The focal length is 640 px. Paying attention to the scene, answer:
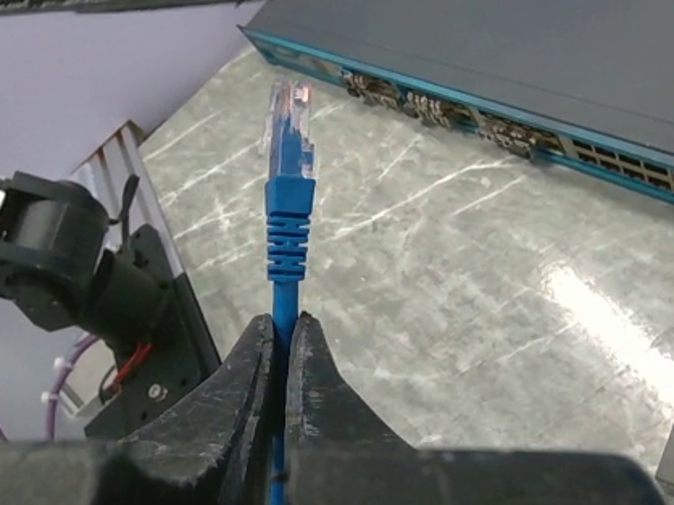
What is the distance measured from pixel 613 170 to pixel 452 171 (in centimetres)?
10.7

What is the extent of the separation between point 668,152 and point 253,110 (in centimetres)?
38.2

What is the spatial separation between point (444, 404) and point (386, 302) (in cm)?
7.9

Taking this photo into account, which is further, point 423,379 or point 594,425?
point 423,379

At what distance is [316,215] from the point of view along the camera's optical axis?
474 mm

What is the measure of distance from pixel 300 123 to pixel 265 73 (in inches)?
19.88

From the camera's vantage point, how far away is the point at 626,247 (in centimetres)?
33.6

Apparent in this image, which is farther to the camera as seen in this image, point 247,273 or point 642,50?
point 247,273

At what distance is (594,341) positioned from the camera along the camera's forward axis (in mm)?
321

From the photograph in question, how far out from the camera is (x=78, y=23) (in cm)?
63.3

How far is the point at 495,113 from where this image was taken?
0.38m

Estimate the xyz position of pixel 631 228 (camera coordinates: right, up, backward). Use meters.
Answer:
(0.155, 0.013, -0.341)

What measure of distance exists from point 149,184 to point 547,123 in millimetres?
408

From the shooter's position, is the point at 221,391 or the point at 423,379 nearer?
the point at 221,391

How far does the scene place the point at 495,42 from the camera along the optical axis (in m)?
0.40

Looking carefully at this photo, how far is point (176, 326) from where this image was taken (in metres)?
0.48

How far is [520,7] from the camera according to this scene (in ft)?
1.33

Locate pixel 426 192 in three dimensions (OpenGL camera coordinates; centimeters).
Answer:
(5.9, 4.0, -42.8)

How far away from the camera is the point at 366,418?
0.09 meters

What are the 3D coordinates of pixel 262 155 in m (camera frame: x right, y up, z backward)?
(-0.066, 0.084, -0.549)

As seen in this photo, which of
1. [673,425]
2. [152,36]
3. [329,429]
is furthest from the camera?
[152,36]

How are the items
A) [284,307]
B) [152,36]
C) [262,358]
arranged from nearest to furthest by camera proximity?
[262,358], [284,307], [152,36]

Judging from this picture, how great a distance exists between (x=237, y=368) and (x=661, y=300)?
26.9 cm
